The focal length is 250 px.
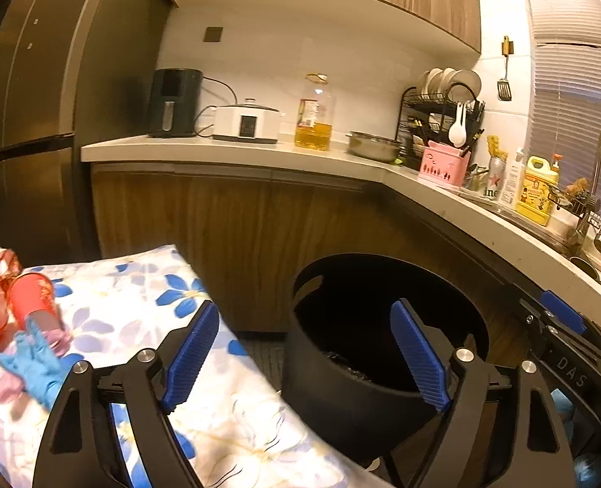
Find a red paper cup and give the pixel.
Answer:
(31, 299)

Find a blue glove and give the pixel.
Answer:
[35,364]

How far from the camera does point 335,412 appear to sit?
17.9 cm

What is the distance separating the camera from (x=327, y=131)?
3.279 ft

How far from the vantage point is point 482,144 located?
0.882 meters

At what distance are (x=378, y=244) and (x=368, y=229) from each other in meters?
0.070

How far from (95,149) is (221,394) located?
0.786 meters

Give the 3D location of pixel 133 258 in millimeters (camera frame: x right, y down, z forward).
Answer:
(-315, 28, 403)

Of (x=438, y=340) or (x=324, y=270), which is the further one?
(x=324, y=270)

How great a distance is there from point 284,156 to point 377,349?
54.5 cm

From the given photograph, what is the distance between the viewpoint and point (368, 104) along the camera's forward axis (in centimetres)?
116.3

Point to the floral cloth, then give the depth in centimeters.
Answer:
(134,299), 29.1 centimeters

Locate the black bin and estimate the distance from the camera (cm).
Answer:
(346,397), 16.3 cm

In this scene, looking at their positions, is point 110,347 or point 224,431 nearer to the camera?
point 224,431

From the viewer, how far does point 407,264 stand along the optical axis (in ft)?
1.084

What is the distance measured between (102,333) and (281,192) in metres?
0.613

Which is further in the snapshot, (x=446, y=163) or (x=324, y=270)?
(x=446, y=163)

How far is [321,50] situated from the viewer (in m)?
1.003

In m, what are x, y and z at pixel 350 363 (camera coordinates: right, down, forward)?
(0.087, 0.211, 0.408)

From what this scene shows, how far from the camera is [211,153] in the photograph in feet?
2.104

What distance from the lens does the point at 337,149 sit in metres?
1.215
